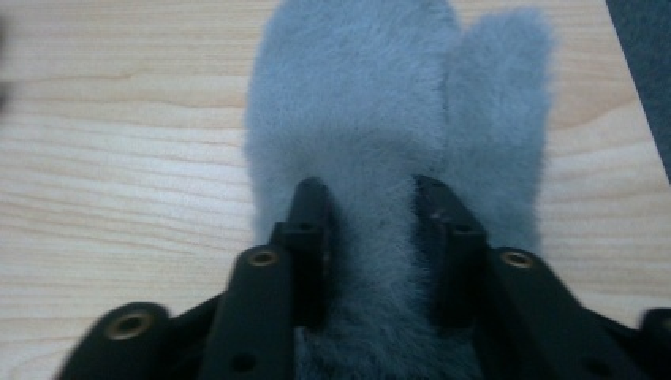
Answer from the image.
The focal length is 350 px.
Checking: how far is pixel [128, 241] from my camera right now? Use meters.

0.130 metres

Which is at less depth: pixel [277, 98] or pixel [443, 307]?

Pixel [443, 307]

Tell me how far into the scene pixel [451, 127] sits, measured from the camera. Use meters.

0.115 metres

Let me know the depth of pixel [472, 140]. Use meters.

0.111 metres

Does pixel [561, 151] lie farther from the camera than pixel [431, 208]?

Yes

